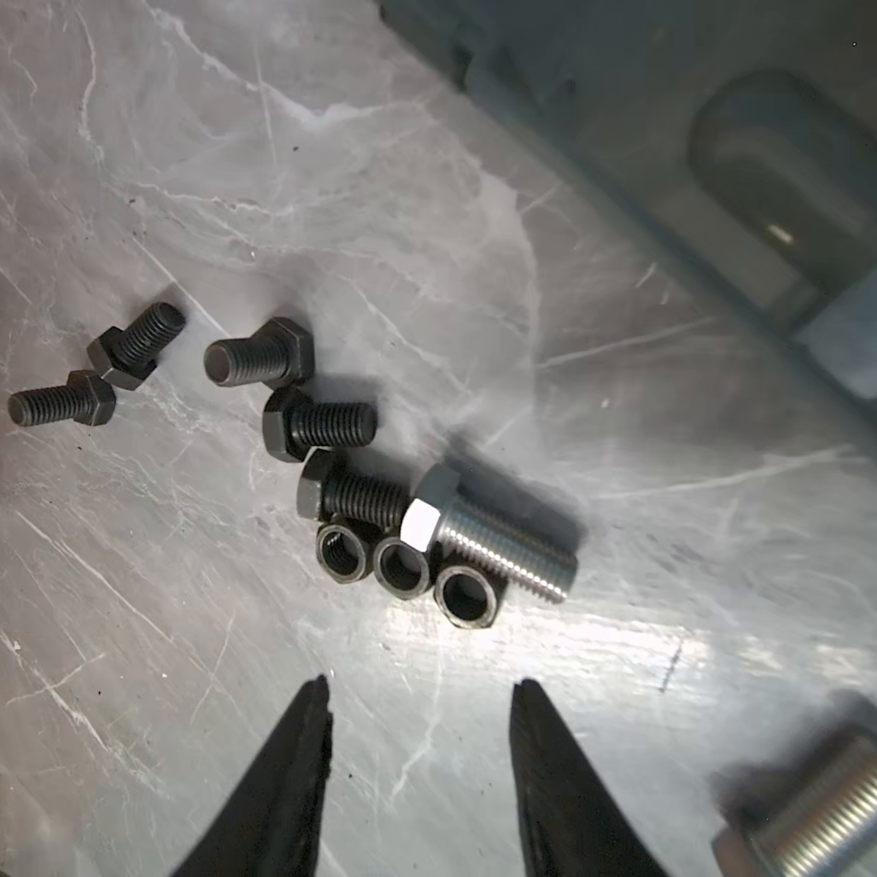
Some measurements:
(1) Drawing a vertical line through the silver screw located at <443, 519>, how many of the black hex bolt located at <82, 400> and the silver screw located at <443, 519> lie strictly to its right in the picture: one or none? Format: JSON
Solution: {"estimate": "none"}
(2) In the horizontal range covered by the black hex bolt located at <82, 400> and the silver screw located at <443, 519>, is the silver screw located at <443, 519> at the right or left end? Format: JSON
Solution: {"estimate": "right"}
(3) In a nearest-first ordering of the black hex bolt located at <82, 400> and the silver screw located at <443, 519> by distance from the camera, would placing the silver screw located at <443, 519> first be correct or wrong? Format: JSON
Solution: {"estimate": "correct"}
(4) If a torch held at the camera lights two identical objects, which ends up lit more weakly, the silver screw located at <443, 519> or the black hex bolt located at <82, 400>? Format: JSON
Solution: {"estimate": "the black hex bolt"}
